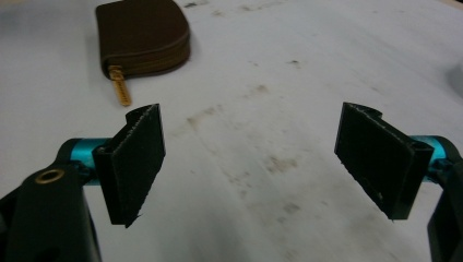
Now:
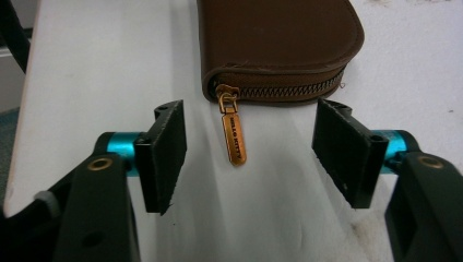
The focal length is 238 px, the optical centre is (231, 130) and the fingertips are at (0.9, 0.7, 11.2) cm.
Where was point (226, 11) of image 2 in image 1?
[112, 29]
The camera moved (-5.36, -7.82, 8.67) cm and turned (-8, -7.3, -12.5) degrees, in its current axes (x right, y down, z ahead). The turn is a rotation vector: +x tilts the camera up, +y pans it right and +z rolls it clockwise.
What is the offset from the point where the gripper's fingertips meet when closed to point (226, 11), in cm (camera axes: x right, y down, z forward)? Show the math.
In image 1: (112, 29)
Lens distortion: small
With the camera's turn undone = (112, 29) rotated by (8, 7.3, 12.5) degrees = (168, -28)
Parallax in x = 168 - 226 = -58 px
Pixels from centre = 168 - 231 = -63 px
Depth = (focal length * move right - pixels from centre * move ahead) / parallax = (238 * (-5.36) - (-63) * 8.67) / (-58) = (-1275.68 - (-546.21)) / (-58) = -729.47 / (-58) = 12.6 cm
Right of the camera = (x - centre x) * depth / focal length = (226 - 231) * 12.6 / 238 = -0.3 cm
Down from the camera = (y - centre y) * depth / focal length = (11 - 130) * 12.6 / 238 = -6.3 cm
From the fingertips = (right, down, depth) - fingertips = (-0.3, -6.3, 12.6) - (0.9, 0.7, 11.2) = (-1.2, -7.0, 1.4) cm
Between the fingers? no
